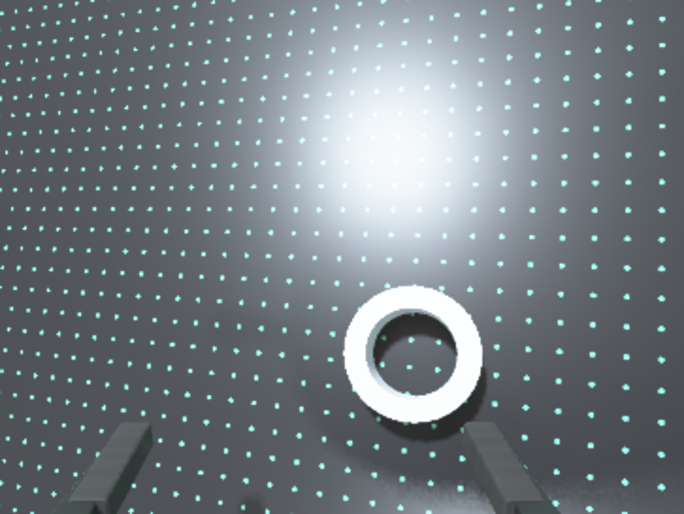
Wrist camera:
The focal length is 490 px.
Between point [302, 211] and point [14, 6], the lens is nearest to point [302, 211].
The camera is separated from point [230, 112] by 0.23 m.
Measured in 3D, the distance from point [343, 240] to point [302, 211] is 0.02 m.
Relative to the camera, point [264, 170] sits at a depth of 0.22 m.
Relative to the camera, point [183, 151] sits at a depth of 0.23 m.
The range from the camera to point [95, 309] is 0.22 m.
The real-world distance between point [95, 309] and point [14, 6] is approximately 0.19 m.
